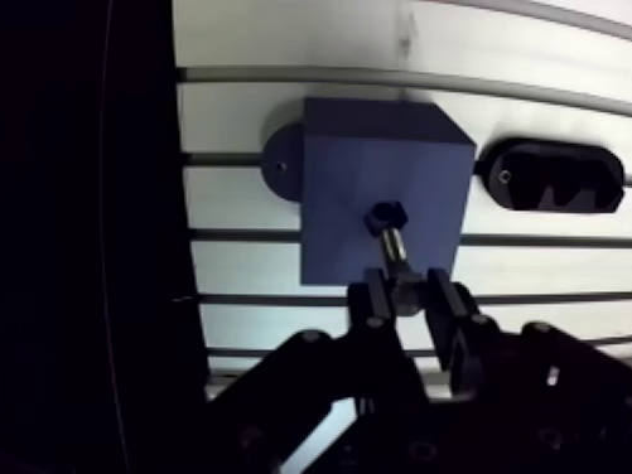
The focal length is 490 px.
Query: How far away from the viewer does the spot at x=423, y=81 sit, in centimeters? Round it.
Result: ~26 cm.
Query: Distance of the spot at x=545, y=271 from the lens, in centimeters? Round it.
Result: ~32 cm.
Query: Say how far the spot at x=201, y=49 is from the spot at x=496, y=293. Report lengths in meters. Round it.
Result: ~0.25 m.
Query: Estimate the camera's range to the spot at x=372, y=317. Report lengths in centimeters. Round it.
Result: ~14 cm.
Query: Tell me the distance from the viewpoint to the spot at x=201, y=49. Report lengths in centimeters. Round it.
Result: ~24 cm.
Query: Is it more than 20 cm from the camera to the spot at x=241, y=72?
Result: Yes.
